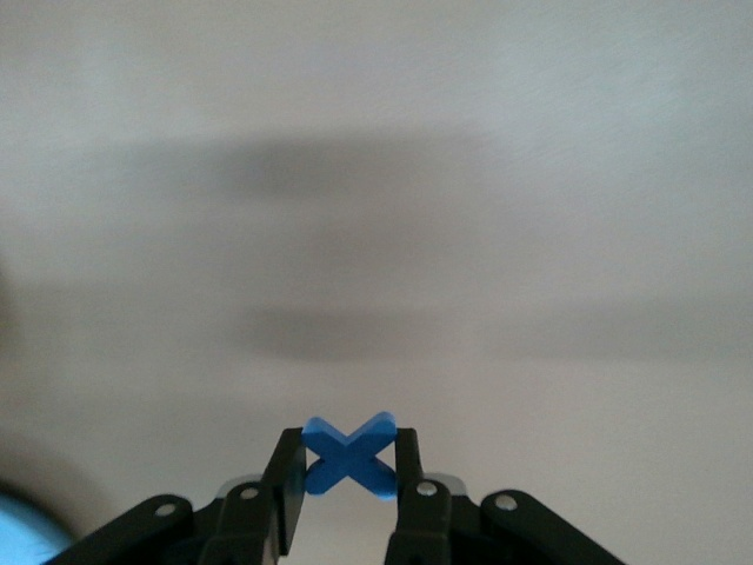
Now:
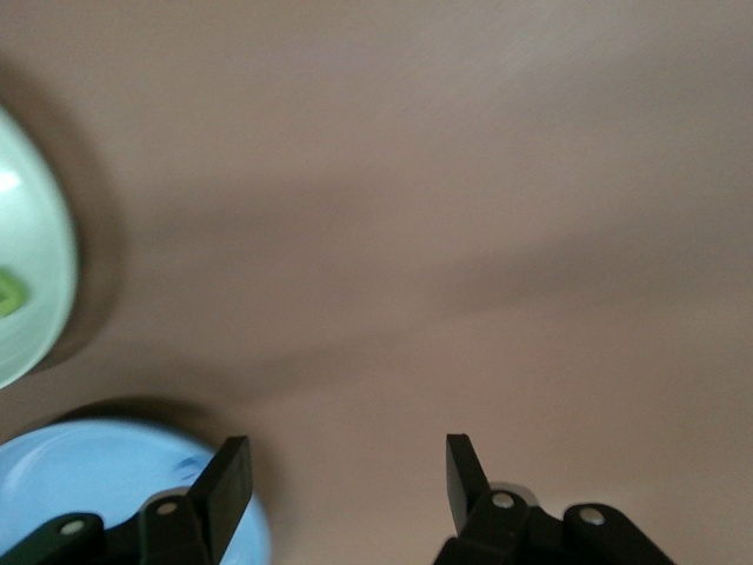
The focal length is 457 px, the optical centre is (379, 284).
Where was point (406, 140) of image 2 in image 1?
[206, 357]
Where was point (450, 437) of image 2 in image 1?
on the gripper
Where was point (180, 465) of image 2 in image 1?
out of view
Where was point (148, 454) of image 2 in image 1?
out of view
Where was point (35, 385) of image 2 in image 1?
out of view
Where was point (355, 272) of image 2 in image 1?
[153, 443]
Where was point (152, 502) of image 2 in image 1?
on the gripper
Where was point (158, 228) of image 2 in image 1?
out of view
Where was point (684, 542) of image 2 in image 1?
out of view
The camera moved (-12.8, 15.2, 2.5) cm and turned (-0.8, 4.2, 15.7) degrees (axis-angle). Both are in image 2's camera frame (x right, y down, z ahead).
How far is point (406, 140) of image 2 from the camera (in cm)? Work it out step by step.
Match in image 1: (206, 357)
Lens distortion: small
With the camera's turn undone = (206, 357) rotated by (0.8, -4.2, -15.7) degrees = (194, 402)
Disparity in y = 402 - 140 = 262 px
Pixels from centre = 402 - 284 = 118 px
Depth = (focal length * move down - pixels from centre * move ahead) / disparity = (457 * 15.2 - 118 * 2.5) / 262 = (6946.4 - 295) / 262 = 6651.4 / 262 = 25.4 cm
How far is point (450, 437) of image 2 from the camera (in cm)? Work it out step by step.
Match in image 1: it moves with the camera, so can't triangulate
Depth ≈ 14.8 cm
